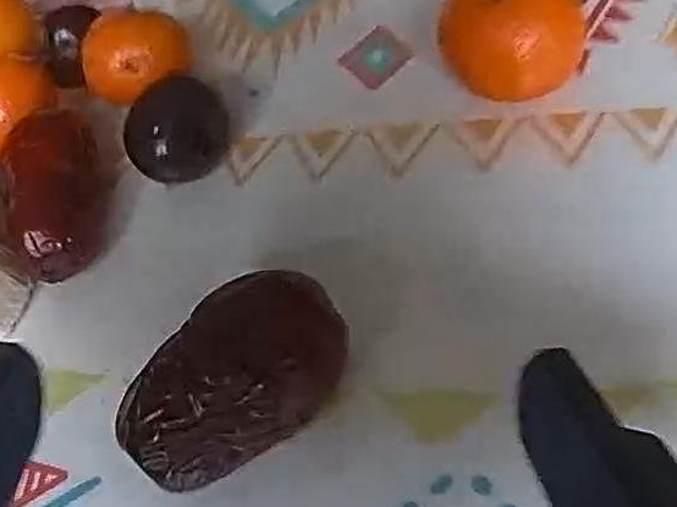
the dark date @ (251, 367) span	4.9 centimeters
depth of the dark date @ (251, 367)	13.3 centimeters
width of the dark date @ (251, 367)	2.9 centimeters
